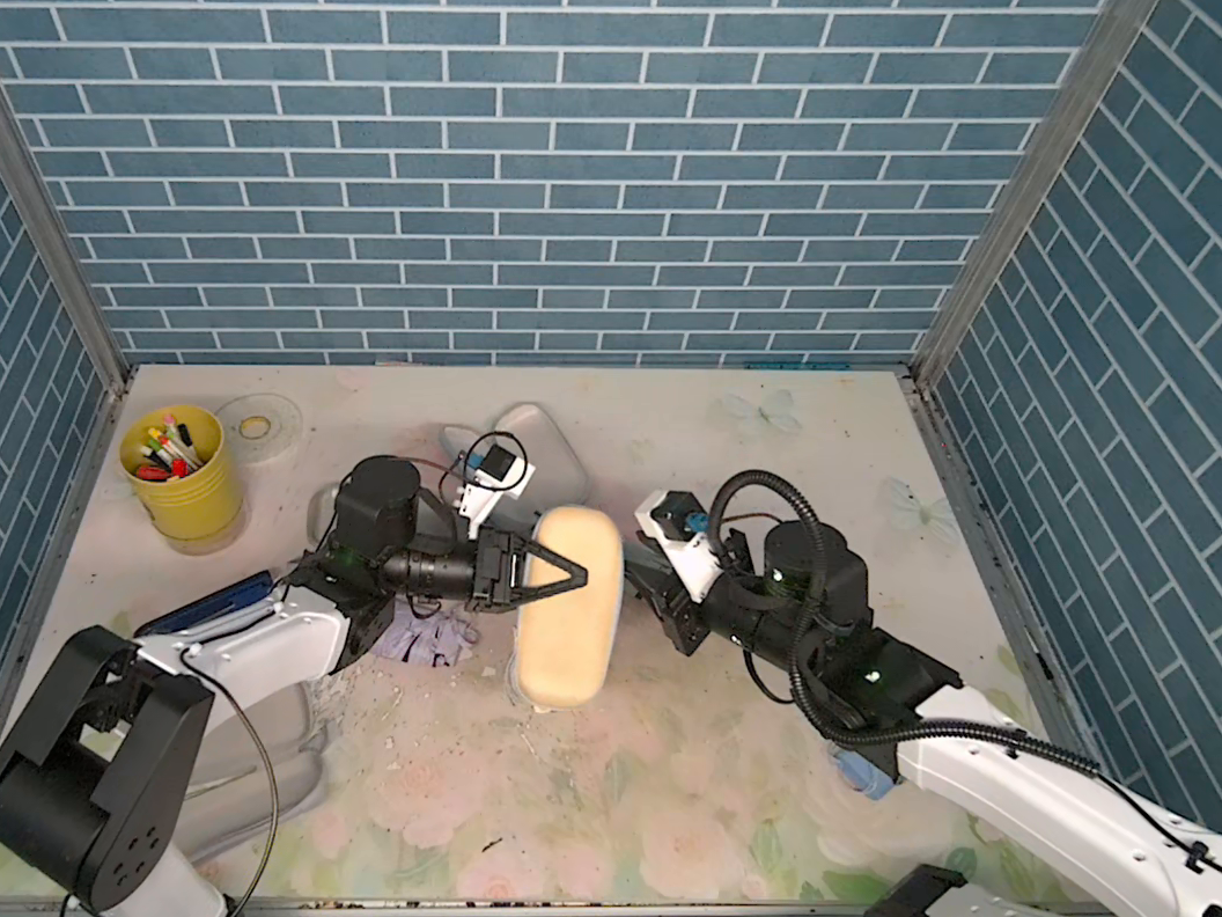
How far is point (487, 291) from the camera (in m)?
1.165
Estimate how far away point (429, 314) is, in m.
1.200
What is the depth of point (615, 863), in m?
0.820
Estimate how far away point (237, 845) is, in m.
0.789
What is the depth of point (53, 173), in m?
1.022
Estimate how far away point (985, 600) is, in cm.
101.0
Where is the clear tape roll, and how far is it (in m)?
(257, 428), 1.168 m
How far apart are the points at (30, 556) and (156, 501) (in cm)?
24.0
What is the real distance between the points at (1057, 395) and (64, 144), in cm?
119.9
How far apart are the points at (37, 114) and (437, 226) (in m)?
0.474
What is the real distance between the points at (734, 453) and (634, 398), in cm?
15.8
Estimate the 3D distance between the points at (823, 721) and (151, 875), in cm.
44.2
